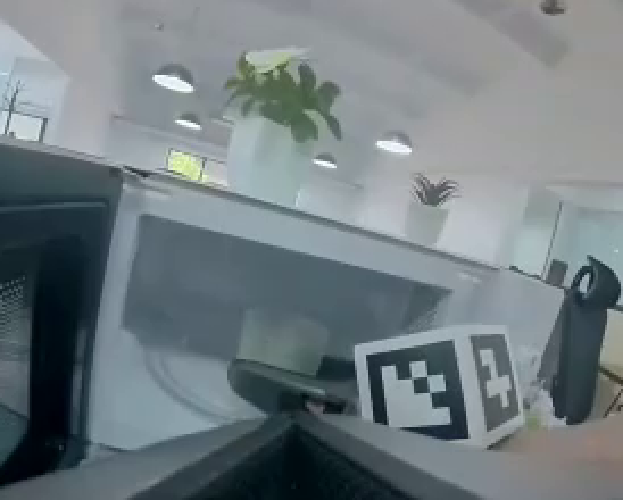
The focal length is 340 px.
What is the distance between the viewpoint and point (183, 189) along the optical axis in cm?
22.7

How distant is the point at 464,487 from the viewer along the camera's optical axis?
0.060 m

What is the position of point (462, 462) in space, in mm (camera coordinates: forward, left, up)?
(71, -36, -50)

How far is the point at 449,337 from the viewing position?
0.574ft

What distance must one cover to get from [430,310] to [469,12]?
13.032 feet

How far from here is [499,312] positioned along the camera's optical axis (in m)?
0.308

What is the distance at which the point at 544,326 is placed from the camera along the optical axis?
0.317 metres

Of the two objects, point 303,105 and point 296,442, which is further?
point 303,105

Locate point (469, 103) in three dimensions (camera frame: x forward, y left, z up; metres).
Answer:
(4.535, -2.308, 2.098)

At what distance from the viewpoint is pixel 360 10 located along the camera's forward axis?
11.010ft

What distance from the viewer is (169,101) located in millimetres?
5180

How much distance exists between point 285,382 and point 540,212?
16.989 feet

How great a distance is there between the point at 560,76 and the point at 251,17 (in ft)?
12.498

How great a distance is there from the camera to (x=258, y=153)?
28.9 centimetres

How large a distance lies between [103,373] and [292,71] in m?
0.294

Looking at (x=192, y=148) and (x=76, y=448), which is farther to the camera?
(x=192, y=148)

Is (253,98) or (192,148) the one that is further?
(192,148)
